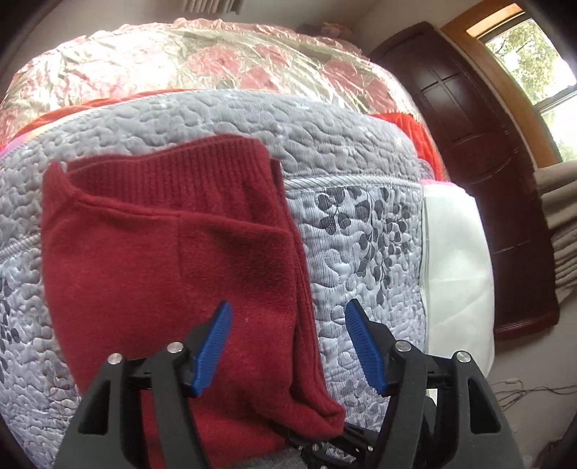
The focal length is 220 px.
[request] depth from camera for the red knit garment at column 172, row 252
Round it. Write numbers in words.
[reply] six inches
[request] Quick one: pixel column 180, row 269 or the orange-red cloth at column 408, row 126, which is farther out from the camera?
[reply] the orange-red cloth at column 408, row 126
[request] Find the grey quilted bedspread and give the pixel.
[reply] column 360, row 252
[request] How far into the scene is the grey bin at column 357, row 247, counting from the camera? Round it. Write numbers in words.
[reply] not found
